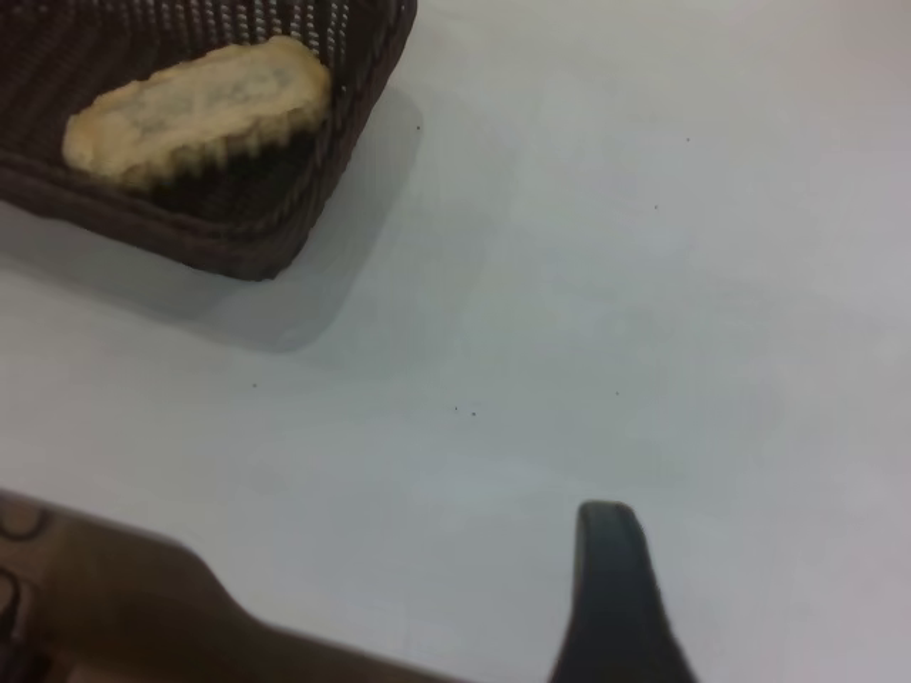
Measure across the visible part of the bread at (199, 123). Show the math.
Actual size ~ 6.0 cm
Endpoints: (177, 64), (216, 169)
Size in the image = sqrt((216 - 177)**2 + (169 - 64)**2) = 112 px
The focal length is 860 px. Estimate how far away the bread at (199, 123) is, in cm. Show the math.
Depth = focal length * actual size / size in the image = 860 * 6.0 / 112 = 46.1 cm
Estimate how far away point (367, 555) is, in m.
0.42
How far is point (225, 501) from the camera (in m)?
0.43
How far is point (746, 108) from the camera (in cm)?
55.3
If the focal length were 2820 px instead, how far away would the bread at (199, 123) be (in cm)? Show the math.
Depth = focal length * actual size / size in the image = 2820 * 6.0 / 112 = 151.1 cm
